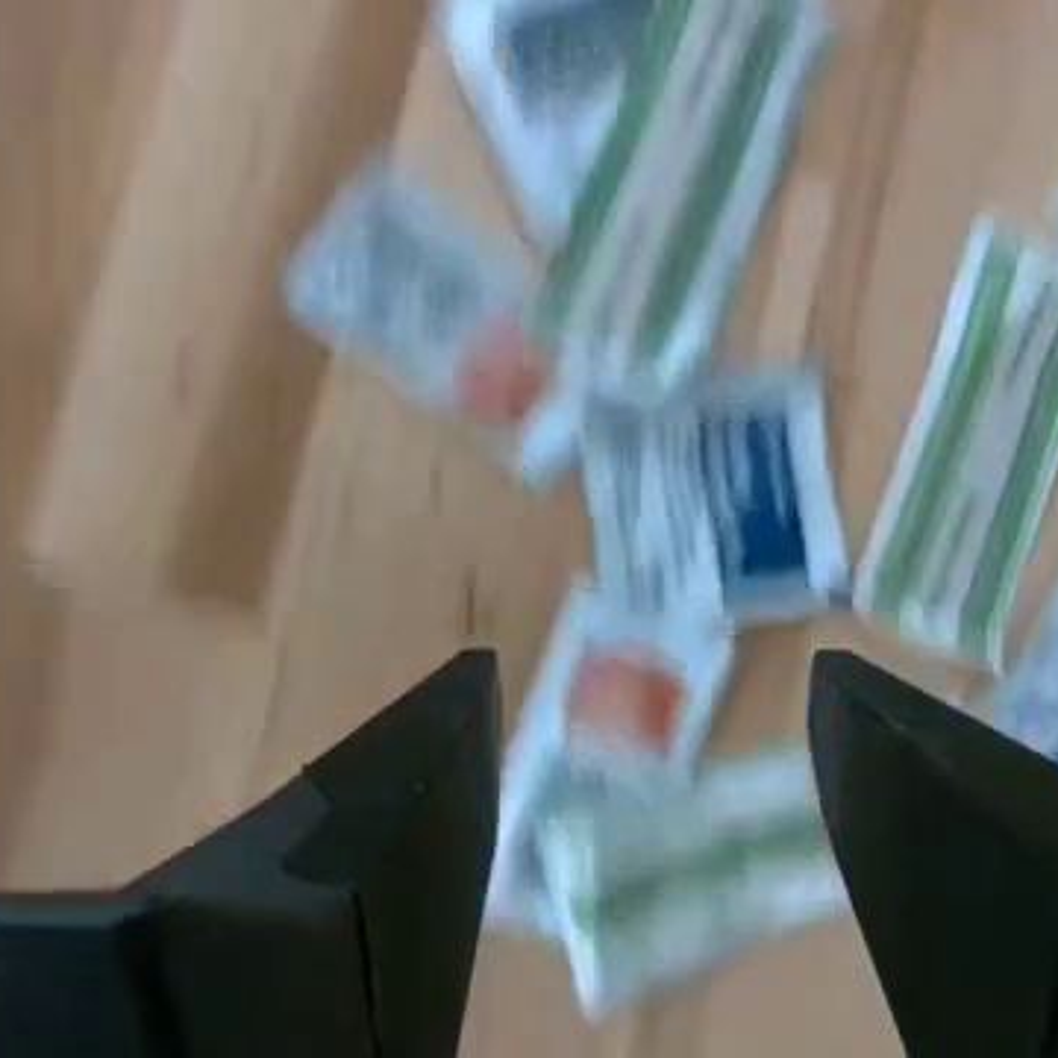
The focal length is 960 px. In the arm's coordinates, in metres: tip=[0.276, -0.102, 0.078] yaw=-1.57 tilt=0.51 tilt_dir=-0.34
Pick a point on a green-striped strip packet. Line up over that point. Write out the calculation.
Green-striped strip packet: pixel (677, 189)
Going straight down, the gripper lands at: (554, 684)
Offset right in the picture ≈ 0.023 m
Offset up in the picture ≈ 0.101 m
Picture right, in the arm's axes = (cos(yaw), sin(yaw)) = (cos(-1.57), sin(-1.57)) = (0.001, -1.000)
Picture up, in the arm's axes = (-sin(yaw), cos(yaw)) = (1.000, 0.001)
Move = offset right × picture right + offset up × picture up = 0.023 × (0.001, -1.000) + 0.101 × (1.000, 0.001) = (0.101, -0.023) m
Goal = tip + move = (0.276, -0.102) + (0.101, -0.023) = (0.377, -0.125) m
Length of the move = √(0.101² + (-0.023)²) = 0.104 m
Lined up to begin with (within 0.02 m)? 0.104 ≥ 0.02, so no
